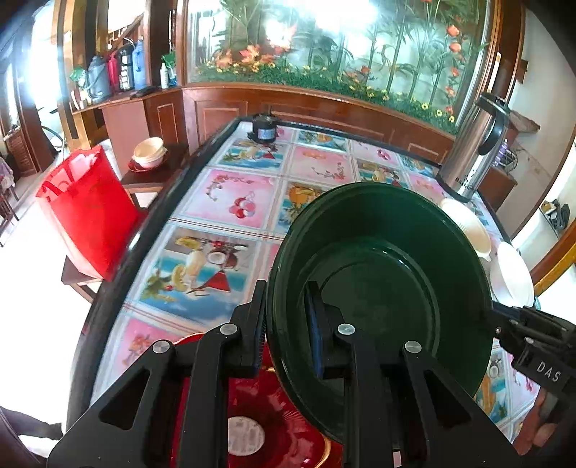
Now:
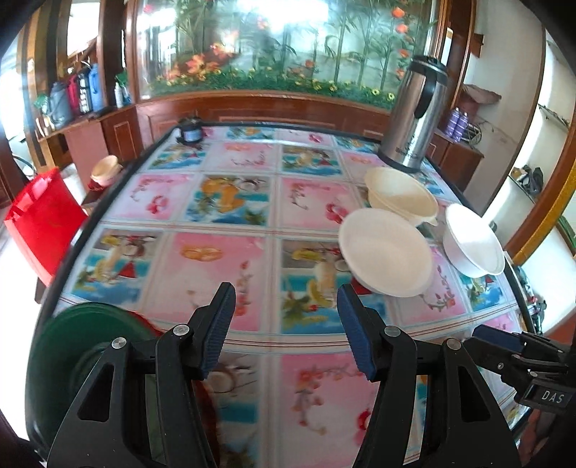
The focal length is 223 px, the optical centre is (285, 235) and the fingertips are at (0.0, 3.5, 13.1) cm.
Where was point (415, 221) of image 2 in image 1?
[476, 256]
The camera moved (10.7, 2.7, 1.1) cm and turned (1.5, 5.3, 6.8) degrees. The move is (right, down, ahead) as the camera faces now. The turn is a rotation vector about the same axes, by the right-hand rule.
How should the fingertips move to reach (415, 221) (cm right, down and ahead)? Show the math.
In image 1: (476, 256)
Lens distortion: too large to triangulate
Depth ≈ 29.3 cm
Right of the camera ≈ 19.5 cm
Down from the camera ≈ -2.2 cm
From the fingertips = (right, down, depth) - fingertips = (19.5, -2.2, 29.3) - (0.0, 3.5, 13.1) = (19.5, -5.7, 16.2) cm
Between the fingers? no
